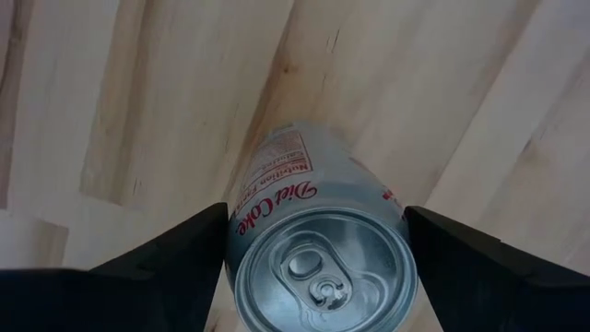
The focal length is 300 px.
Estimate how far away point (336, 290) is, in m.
0.093
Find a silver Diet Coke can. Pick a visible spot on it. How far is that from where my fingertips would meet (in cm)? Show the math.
Where the fingertips would meet: at (324, 221), depth ≈ 11.0 cm
Silver Diet Coke can: at (323, 276), depth ≈ 9.1 cm
Ahead = object depth − fingertip depth = 9.1 − 11.0 = -1.9 cm
Right of the fingertips ≈ -0.2 cm
Down from the fingertips ≈ 1.4 cm
Straight-line distance = √(ahead² + right² + down²) = √((-1.9)² + (-0.2)² + 1.4²) = 2.4 cm
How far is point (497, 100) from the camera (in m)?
0.185
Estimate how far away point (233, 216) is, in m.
0.100
